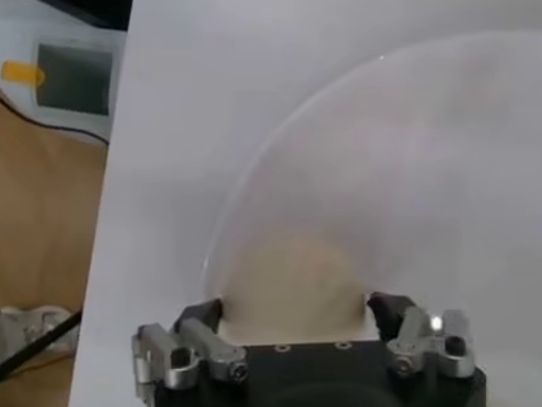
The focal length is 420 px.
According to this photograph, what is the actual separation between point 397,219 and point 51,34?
829mm

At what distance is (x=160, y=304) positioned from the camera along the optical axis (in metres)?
0.258

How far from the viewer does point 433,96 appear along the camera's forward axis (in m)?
0.229

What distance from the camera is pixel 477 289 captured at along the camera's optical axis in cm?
23.2

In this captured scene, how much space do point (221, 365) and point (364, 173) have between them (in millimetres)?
137

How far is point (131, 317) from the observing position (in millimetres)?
260

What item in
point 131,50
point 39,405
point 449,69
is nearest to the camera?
point 449,69

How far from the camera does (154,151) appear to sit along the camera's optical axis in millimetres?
260

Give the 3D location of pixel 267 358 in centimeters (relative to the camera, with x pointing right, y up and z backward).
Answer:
(-0.1, -5.7, -15.4)

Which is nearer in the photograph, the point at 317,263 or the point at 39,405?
the point at 317,263

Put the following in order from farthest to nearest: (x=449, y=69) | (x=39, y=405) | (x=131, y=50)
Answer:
(x=39, y=405) > (x=131, y=50) > (x=449, y=69)

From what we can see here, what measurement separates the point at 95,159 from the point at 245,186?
0.939 meters

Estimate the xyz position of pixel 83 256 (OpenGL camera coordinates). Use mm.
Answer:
(-485, -136, -1079)

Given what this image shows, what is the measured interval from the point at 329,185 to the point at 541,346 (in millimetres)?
148

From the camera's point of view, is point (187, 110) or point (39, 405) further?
point (39, 405)

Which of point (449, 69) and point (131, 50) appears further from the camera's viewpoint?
point (131, 50)

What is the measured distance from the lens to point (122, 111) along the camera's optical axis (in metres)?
0.262

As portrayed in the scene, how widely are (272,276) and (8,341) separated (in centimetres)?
97.7

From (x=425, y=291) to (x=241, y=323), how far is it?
111 mm

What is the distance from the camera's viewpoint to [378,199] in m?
0.236

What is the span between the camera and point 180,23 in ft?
0.850

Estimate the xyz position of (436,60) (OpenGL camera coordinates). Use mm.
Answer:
(90, 77, -226)

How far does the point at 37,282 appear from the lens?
1094 mm
